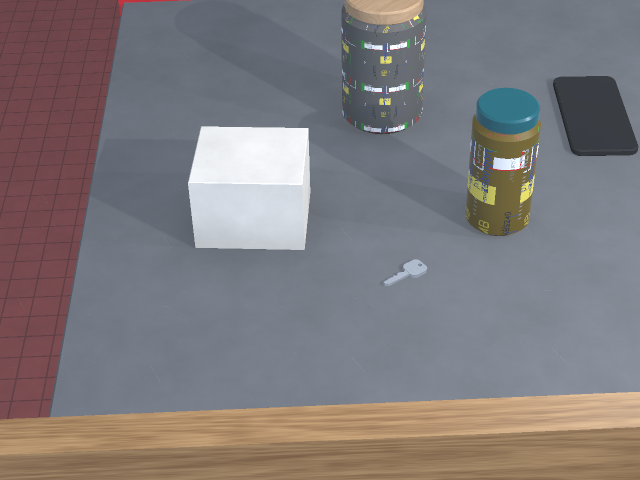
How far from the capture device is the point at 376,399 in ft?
3.169

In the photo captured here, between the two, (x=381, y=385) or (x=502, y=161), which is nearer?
(x=381, y=385)

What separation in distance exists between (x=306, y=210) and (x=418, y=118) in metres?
0.206

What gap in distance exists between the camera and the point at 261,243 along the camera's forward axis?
1.108 meters

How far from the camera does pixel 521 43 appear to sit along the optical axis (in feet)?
4.557

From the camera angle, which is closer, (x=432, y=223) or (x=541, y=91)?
(x=432, y=223)

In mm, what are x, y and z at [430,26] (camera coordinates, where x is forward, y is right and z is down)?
(1423, 133, -258)

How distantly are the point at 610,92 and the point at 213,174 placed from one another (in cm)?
47.9

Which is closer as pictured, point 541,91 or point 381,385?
point 381,385

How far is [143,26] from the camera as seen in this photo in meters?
1.437

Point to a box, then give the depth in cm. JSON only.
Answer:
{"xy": [250, 188], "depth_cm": 106.6}

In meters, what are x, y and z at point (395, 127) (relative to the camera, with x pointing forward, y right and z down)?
(1.242, 0.080, -0.119)

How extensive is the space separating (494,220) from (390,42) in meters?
0.214

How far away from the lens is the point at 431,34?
55.47 inches

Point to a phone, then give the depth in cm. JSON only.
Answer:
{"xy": [594, 116], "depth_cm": 125.6}

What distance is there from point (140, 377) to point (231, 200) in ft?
0.617

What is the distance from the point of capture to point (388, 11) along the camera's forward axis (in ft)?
3.802

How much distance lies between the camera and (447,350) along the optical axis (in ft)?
3.304

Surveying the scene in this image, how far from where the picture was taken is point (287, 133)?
1121mm
